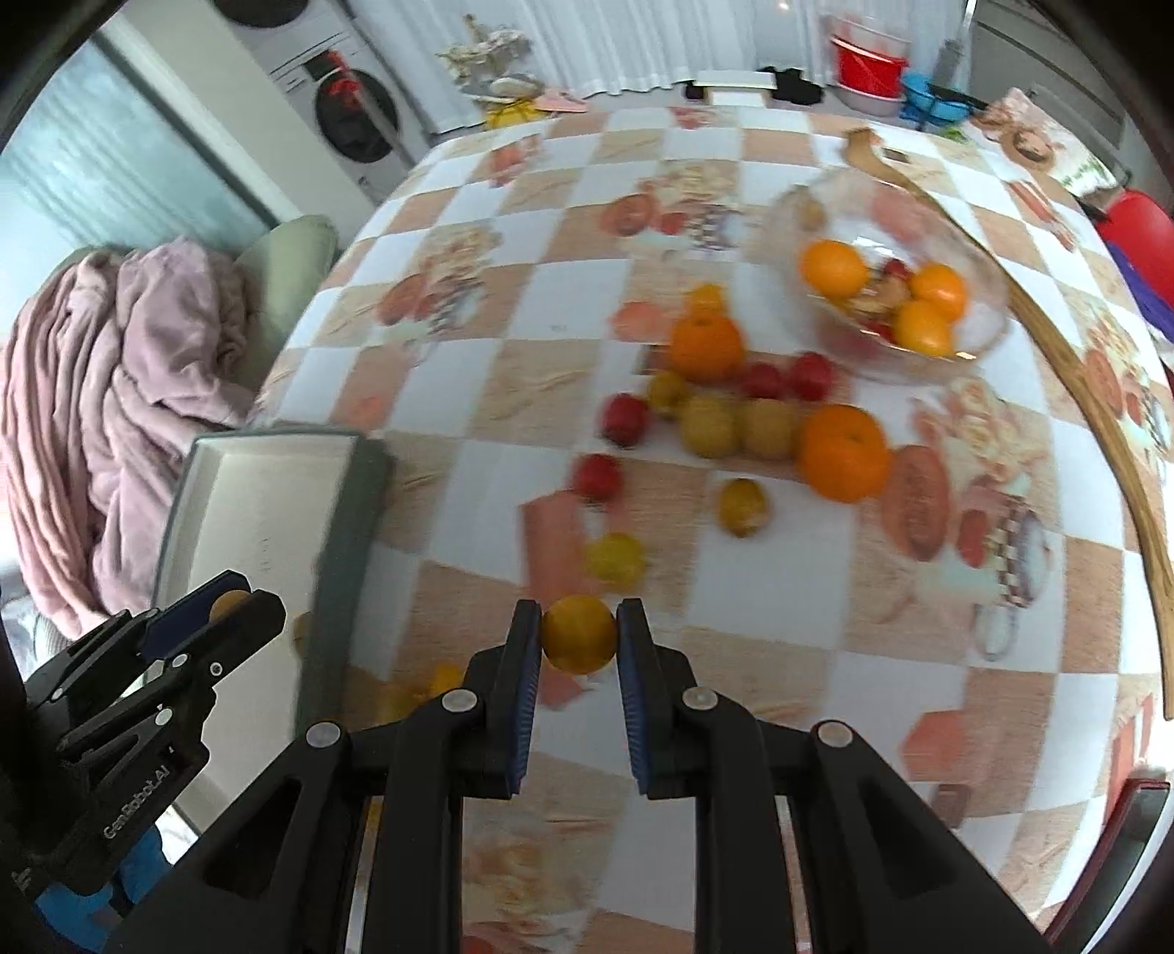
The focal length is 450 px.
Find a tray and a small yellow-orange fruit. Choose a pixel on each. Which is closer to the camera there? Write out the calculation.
Tray: pixel (243, 507), depth ≈ 26.5 cm
Small yellow-orange fruit: pixel (578, 633), depth ≈ 11.5 cm
Depths: 11.5 < 26.5
Closer: small yellow-orange fruit
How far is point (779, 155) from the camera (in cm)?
24.5
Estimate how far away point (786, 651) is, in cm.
15.1
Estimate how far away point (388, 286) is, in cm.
30.9
